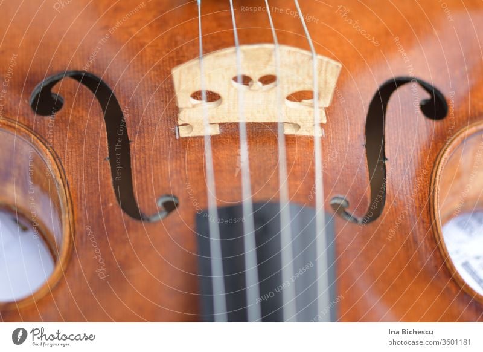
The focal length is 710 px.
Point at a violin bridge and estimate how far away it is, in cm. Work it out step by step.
Position in the image: (254, 89)
Edges: (175, 94), (335, 84)
Span in pixels = √((335 - 175)² + (94 - 84)²) = 160 px
Actual span ≈ 4.1 cm
Depth = focal length · actual span / span in pixels = 710 · 4.1 / 160 = 18.2 cm
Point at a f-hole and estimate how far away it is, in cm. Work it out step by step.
Position in the image: (115, 138)
Edges: (58, 74), (162, 218)
Span in pixels = √((162 - 58)² + (218 - 74)²) = 178 px
Actual span ≈ 4.7 cm
Depth = focal length · actual span / span in pixels = 710 · 4.7 / 178 = 18.7 cm
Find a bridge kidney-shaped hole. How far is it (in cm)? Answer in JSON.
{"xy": [207, 97], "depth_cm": 18.6}
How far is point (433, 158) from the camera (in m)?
0.192
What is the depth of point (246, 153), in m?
0.189
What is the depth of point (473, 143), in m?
0.198
